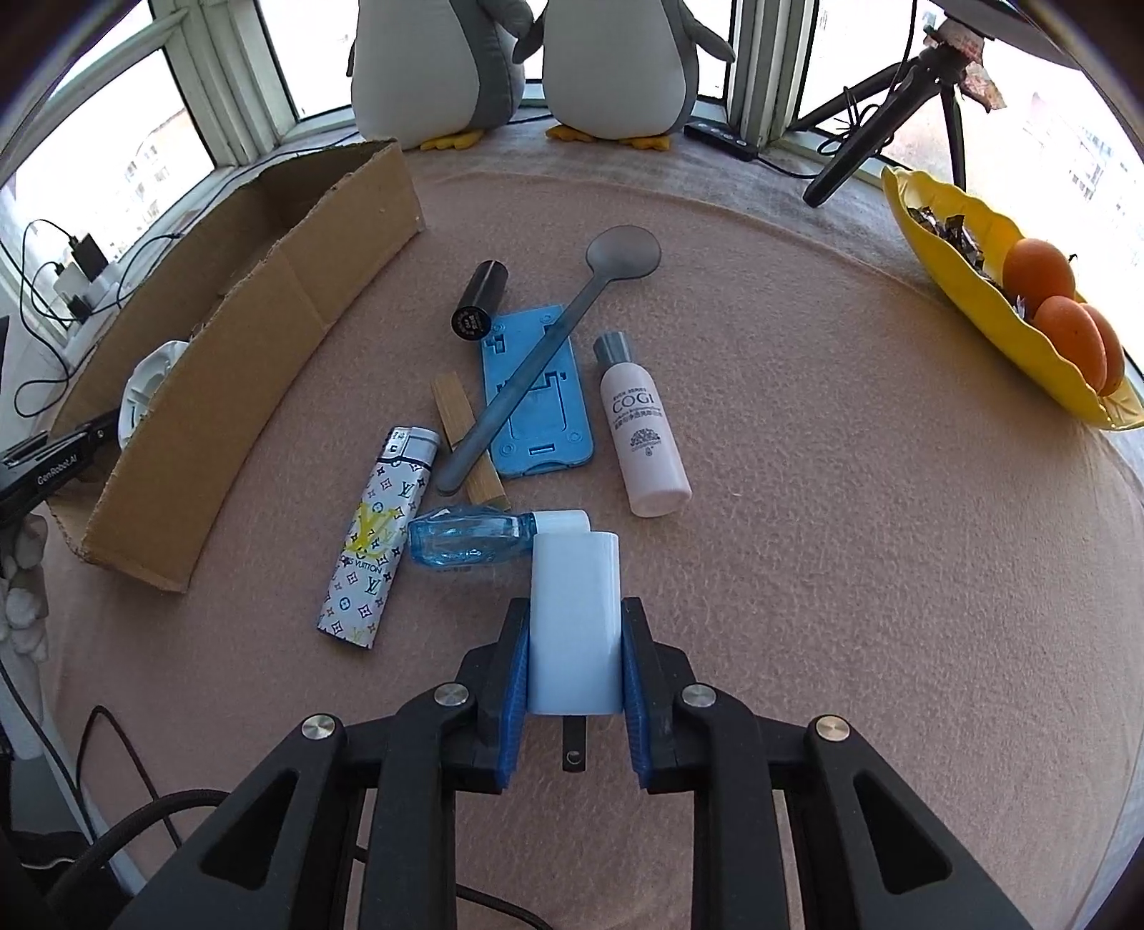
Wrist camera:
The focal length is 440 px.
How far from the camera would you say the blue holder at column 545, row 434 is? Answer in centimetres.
That's 15.8 cm.
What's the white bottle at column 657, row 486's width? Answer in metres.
I'd put it at 0.019 m.
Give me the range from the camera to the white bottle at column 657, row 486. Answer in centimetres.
13.2 cm.
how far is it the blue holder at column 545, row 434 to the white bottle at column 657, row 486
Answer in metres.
The distance is about 0.048 m.
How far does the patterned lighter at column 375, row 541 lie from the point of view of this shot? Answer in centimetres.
I'd estimate 13.9 cm.
